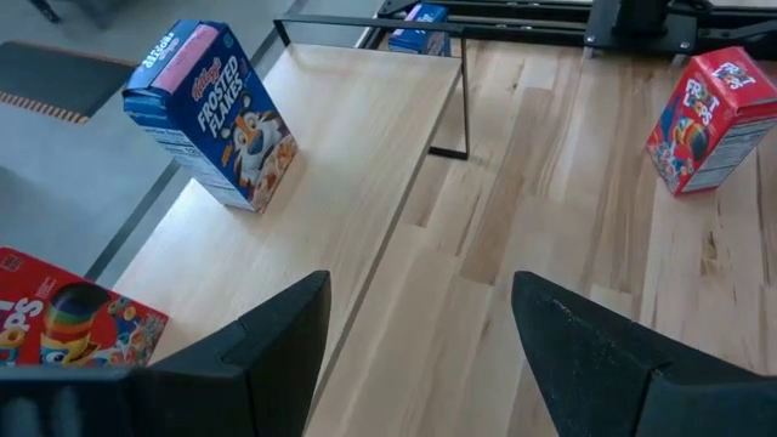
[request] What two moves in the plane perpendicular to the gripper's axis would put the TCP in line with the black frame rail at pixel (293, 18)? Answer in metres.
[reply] Left: 0.113 m, up: 0.115 m
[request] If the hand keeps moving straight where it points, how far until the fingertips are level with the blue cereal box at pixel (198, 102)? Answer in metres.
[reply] Roughly 0.150 m
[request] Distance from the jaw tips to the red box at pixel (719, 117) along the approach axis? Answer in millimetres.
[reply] Roughly 245 mm
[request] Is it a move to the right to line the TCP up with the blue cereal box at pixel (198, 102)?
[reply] Nope
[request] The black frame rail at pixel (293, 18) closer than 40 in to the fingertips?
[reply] Yep
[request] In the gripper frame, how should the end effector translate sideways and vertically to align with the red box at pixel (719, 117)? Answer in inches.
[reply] Right: 10.5 in, up: 1.0 in
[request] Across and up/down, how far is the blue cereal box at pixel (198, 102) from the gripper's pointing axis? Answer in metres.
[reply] Left: 0.127 m, up: 0.042 m
